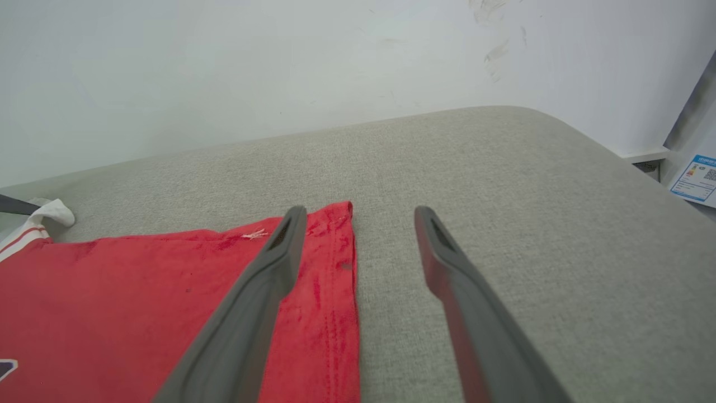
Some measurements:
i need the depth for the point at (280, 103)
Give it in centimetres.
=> Around 55.3 cm.
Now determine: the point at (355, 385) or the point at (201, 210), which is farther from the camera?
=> The point at (201, 210).
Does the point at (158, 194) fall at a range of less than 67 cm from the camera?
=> Yes.
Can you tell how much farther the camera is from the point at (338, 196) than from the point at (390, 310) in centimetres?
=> Around 8.5 cm.
